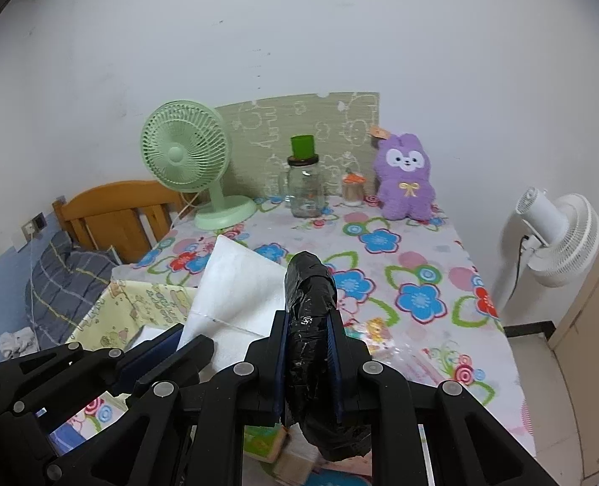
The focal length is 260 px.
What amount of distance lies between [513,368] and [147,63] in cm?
109.1

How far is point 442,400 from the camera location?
58 millimetres

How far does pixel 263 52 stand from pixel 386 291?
62.9cm

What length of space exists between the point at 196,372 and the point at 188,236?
556mm

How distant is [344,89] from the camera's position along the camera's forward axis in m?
0.559

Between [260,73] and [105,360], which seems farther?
[260,73]

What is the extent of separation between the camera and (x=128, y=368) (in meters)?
0.090

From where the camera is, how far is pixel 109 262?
2.843 feet

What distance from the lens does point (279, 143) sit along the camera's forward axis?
0.667m

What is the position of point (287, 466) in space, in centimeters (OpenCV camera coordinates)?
(-1.3, 20.6, 17.3)

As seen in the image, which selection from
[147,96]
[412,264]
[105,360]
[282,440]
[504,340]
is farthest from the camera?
[147,96]

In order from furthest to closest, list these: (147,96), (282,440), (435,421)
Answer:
(147,96) → (282,440) → (435,421)

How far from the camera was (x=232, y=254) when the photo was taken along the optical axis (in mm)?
154

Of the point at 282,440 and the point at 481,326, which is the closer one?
the point at 282,440

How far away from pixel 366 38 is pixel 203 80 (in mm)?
445

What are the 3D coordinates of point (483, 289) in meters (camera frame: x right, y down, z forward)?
(0.303, 0.073, 0.345)

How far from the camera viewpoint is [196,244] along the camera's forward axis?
0.568 metres

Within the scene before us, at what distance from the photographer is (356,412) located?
0.063 metres

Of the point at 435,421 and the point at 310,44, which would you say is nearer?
the point at 435,421

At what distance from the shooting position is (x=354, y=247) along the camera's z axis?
19.21 inches

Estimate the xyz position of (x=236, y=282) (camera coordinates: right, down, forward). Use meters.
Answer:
(-0.037, 0.023, 0.146)

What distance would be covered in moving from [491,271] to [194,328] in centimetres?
96.8

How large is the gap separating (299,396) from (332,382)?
0.017 m
